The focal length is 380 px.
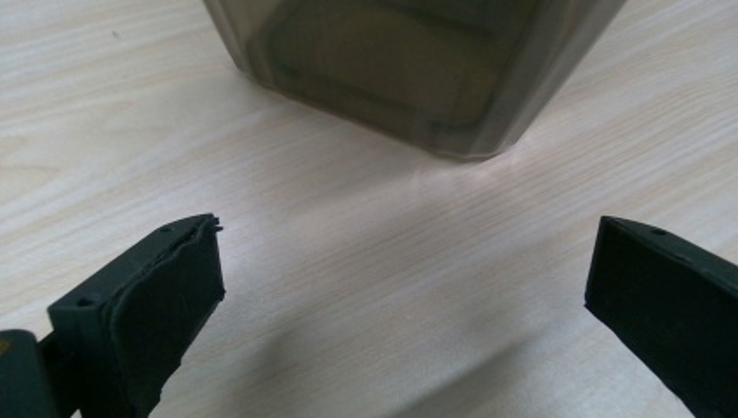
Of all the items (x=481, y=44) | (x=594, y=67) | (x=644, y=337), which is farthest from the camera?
(x=594, y=67)

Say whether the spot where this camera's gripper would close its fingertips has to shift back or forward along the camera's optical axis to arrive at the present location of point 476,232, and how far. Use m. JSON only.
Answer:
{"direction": "forward", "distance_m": 0.019}

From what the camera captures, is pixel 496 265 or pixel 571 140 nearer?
pixel 496 265

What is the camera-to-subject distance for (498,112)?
117 mm

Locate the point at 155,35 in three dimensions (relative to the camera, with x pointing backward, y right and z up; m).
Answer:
(-0.173, -0.099, 0.080)

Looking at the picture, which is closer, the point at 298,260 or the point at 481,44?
the point at 481,44

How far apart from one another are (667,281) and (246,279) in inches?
4.34

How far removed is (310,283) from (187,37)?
0.132m

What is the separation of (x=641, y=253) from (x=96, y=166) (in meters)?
0.173

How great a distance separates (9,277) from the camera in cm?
12.2

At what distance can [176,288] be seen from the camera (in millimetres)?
71

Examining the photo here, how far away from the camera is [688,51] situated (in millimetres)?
176

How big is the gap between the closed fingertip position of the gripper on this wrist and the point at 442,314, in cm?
3.0

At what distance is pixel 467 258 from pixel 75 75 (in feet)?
0.594

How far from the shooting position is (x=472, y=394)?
0.109 m

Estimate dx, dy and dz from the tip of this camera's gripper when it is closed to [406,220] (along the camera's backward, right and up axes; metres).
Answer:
(-0.020, 0.004, 0.004)

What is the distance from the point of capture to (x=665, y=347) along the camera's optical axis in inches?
2.80

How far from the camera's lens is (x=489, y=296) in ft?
0.401

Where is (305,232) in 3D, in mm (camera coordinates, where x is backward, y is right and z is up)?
(-132, -22, -8)

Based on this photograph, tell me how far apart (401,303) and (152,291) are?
0.075 m

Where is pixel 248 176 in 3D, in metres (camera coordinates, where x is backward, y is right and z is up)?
(-0.141, -0.045, 0.012)

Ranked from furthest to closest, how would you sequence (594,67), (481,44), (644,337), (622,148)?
1. (594,67)
2. (622,148)
3. (481,44)
4. (644,337)

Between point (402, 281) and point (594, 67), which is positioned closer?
point (402, 281)

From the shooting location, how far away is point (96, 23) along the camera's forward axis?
17.6cm

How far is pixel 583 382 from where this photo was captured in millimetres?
111

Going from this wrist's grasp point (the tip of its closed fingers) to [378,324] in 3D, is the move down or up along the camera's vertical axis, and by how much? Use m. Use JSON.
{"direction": "down", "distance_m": 0.029}

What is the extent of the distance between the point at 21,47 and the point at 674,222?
0.907ft
